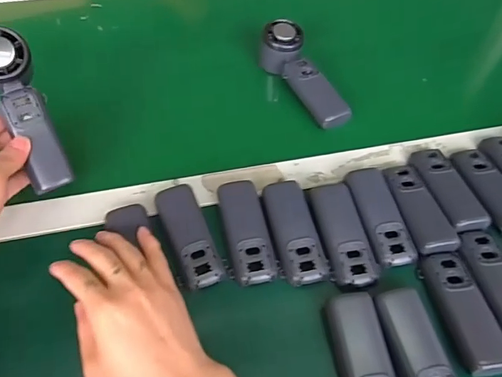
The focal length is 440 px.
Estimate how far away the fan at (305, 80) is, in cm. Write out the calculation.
Endpoints: (267, 23), (331, 128)
Real size ≈ 15.7 cm
Apparent size = √((331 - 267)² + (128 - 23)²) = 123 px
Depth = focal length × real size / apparent size = 440 × 15.7 / 123 = 56.2 cm
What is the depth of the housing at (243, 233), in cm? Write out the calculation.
Endpoints: (234, 181), (257, 284)
Real size ≈ 10.6 cm
Apparent size = √((257 - 234)² + (284 - 181)²) = 106 px
Depth = focal length × real size / apparent size = 440 × 10.6 / 106 = 44.0 cm
